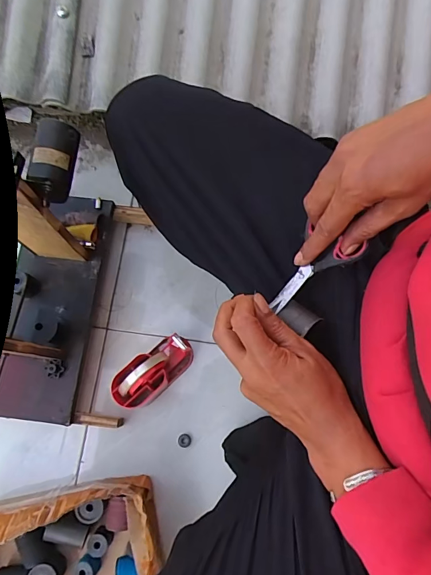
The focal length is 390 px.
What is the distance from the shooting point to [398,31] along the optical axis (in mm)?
651

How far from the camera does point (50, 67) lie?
619 mm

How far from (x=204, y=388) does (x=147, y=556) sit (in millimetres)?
270

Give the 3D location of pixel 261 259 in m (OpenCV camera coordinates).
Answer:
(0.051, -0.032, 0.435)

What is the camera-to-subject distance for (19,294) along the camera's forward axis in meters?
0.652

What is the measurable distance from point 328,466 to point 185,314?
0.451 meters

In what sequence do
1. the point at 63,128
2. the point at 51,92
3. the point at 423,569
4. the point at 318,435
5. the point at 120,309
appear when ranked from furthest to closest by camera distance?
1. the point at 120,309
2. the point at 51,92
3. the point at 63,128
4. the point at 318,435
5. the point at 423,569

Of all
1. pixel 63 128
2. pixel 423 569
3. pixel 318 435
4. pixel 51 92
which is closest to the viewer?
pixel 423 569

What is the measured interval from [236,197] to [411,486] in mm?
320

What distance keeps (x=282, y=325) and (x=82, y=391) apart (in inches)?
18.92

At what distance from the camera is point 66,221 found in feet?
2.298

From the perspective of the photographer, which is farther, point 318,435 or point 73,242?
point 73,242

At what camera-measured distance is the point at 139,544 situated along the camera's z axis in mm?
550

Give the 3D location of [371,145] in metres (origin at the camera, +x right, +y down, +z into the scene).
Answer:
(0.122, -0.110, 0.301)

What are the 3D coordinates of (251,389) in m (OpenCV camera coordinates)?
(0.034, 0.094, 0.359)

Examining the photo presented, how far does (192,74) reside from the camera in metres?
0.645

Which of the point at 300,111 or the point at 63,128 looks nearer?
the point at 63,128

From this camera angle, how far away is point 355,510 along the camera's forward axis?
0.313 metres

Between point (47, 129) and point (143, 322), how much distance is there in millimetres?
373

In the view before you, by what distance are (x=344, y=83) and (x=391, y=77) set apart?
0.266 ft

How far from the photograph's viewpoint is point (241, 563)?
14.57 inches

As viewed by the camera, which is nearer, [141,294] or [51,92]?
[51,92]

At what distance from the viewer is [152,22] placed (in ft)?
2.117
